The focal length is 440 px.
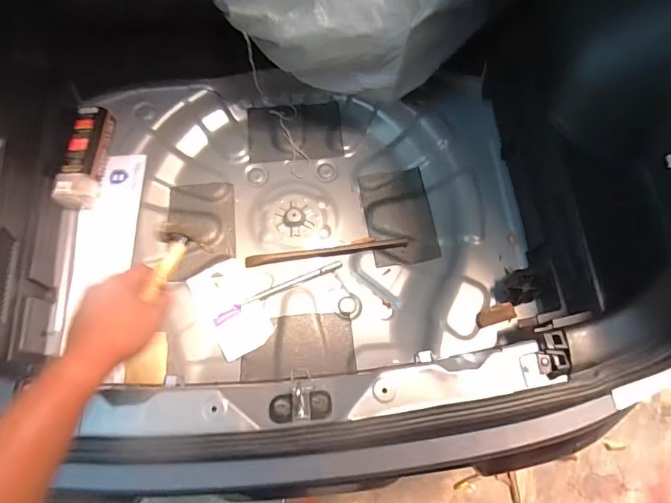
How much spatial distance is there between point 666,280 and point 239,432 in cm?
65.6

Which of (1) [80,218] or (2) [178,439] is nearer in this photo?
(2) [178,439]

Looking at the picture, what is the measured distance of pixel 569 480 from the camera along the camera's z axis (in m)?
1.212

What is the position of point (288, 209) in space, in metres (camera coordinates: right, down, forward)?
(-0.105, -0.094, 0.969)

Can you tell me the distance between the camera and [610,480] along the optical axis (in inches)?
47.46

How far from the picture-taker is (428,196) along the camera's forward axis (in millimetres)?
994

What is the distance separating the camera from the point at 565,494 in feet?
3.939

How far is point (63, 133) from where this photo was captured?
0.893 metres

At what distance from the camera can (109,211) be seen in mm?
888

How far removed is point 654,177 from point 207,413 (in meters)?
0.816

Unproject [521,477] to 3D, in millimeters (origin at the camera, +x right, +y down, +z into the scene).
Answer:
(510, 621, 1208)

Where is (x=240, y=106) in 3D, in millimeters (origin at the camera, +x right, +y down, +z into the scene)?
(-226, -346, 1035)

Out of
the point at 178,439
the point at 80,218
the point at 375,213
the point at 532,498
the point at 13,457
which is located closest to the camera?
the point at 13,457

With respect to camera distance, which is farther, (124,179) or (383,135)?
(383,135)

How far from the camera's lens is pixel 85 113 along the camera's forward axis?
884 millimetres

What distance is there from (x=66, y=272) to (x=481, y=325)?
0.821m

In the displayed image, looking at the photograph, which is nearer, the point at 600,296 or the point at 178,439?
the point at 178,439

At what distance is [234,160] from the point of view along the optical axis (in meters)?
1.047

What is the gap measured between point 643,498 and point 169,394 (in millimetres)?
1276

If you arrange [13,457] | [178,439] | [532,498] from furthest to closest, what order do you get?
[532,498] → [178,439] → [13,457]

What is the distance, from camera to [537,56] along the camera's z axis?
2.825 ft

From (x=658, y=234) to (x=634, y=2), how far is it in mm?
375

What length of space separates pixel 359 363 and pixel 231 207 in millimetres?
450
